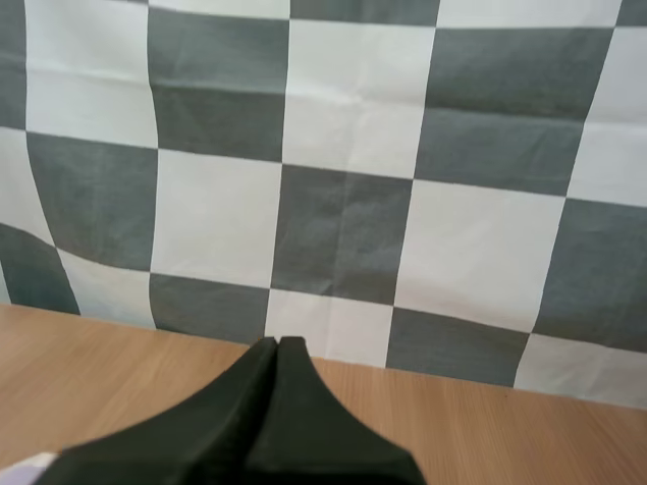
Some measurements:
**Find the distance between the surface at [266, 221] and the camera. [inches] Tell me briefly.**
Approximately 19.1 inches.

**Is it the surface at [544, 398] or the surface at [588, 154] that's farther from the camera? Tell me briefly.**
That's the surface at [544, 398].

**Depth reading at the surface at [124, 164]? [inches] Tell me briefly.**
Around 19.0 inches.

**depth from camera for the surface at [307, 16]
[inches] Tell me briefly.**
Around 16.3 inches.

